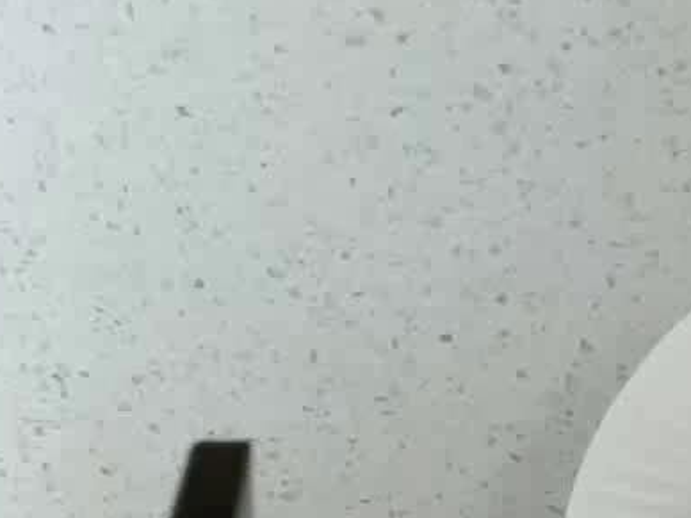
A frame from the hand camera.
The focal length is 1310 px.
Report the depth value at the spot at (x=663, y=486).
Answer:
36.6 cm
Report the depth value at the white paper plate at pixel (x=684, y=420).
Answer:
36.1 cm
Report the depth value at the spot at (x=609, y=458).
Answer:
36.4 cm
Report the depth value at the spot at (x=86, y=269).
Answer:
38.8 cm
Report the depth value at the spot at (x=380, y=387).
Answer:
38.1 cm
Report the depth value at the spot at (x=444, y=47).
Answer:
35.5 cm
